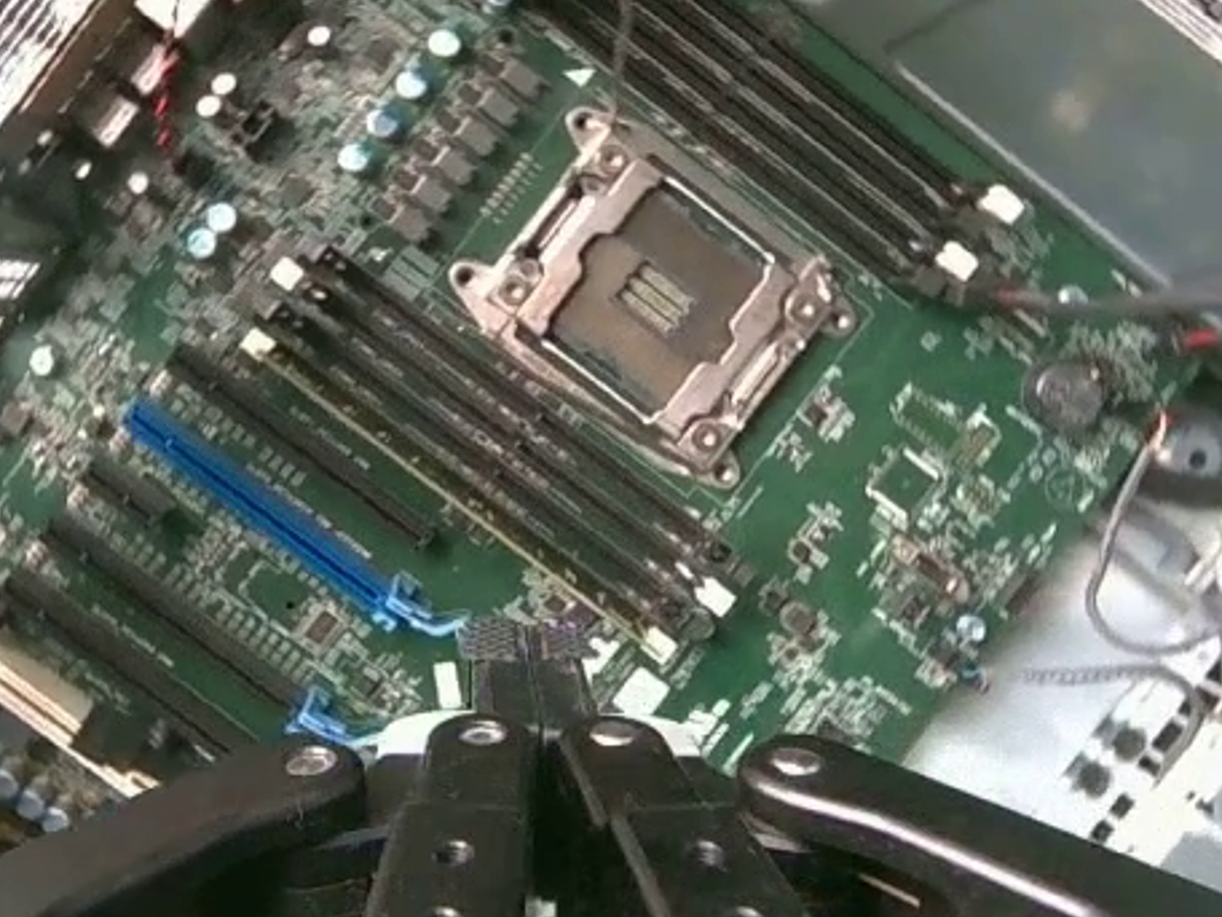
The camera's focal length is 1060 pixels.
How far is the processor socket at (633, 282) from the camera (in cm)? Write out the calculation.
Physical size ≈ 8.5 cm
Edge pixels: (539, 211), (774, 389)
Apparent size = √((774 - 539)² + (389 - 211)²) = 295 px
Distance from the camera = focal length × physical size / apparent size = 1060 × 8.5 / 295 = 30.5 cm
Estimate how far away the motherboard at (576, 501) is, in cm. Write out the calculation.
Physical size ≈ 29.3 cm
Edge pixels: (89, 190), (925, 723)
Apparent size = √((925 - 89)² + (723 - 190)²) = 991 px
Distance from the camera = focal length × physical size / apparent size = 1060 × 29.3 / 991 = 31.3 cm
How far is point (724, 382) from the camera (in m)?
0.303
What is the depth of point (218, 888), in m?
0.088
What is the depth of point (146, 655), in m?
0.308
